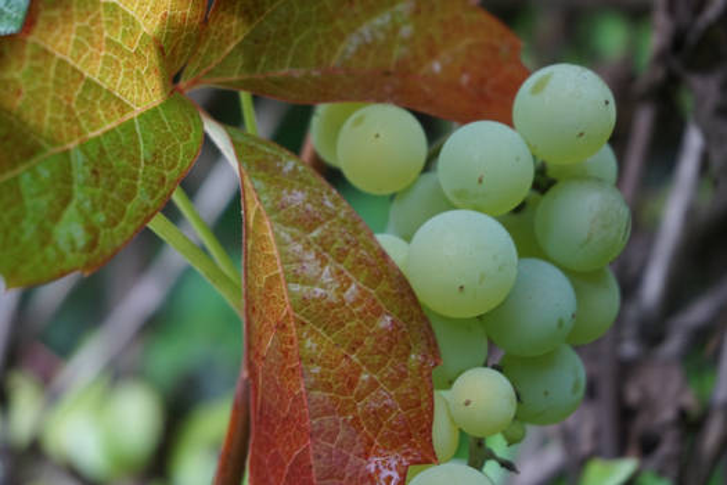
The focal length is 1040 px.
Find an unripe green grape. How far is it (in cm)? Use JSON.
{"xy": [461, 263], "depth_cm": 12.2}
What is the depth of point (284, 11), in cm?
12.7
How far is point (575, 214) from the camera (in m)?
0.130
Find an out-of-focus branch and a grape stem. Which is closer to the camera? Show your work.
Out-of-focus branch: at (143, 294), depth ≈ 26.3 cm
Grape stem: at (198, 259), depth ≈ 13.2 cm
Depths: 13.2 < 26.3
Closer: grape stem
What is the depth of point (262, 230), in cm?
12.0
